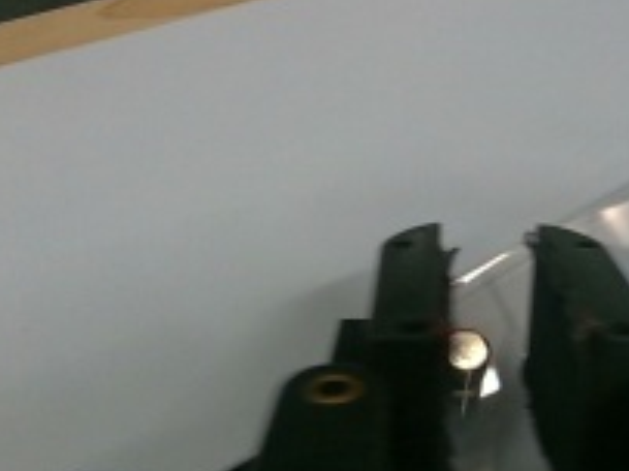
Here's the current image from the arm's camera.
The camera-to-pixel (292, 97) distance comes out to 16.3cm.
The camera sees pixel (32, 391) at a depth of 12.7cm.
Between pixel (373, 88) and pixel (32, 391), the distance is 9.6cm.
